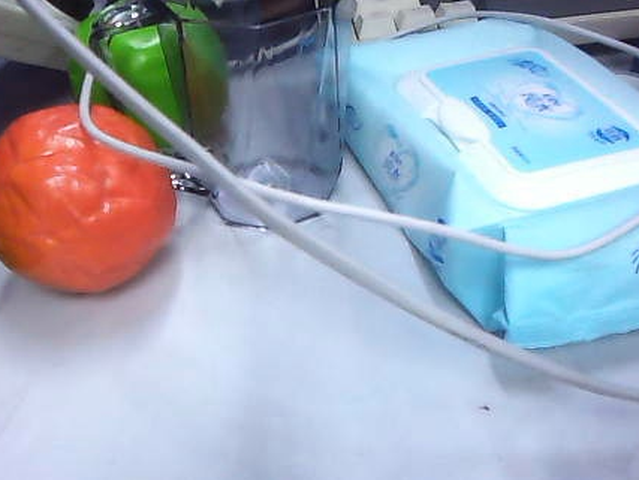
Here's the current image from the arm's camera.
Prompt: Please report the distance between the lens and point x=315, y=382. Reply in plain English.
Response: Seen from the camera, point x=315, y=382 lies at a depth of 9.9 inches.

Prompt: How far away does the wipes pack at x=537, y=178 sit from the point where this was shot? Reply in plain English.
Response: From the look of it, the wipes pack at x=537, y=178 is 10.6 inches from the camera.

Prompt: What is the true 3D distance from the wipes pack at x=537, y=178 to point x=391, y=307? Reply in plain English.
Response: Taking depth into account, the wipes pack at x=537, y=178 and point x=391, y=307 are 3.0 inches apart.

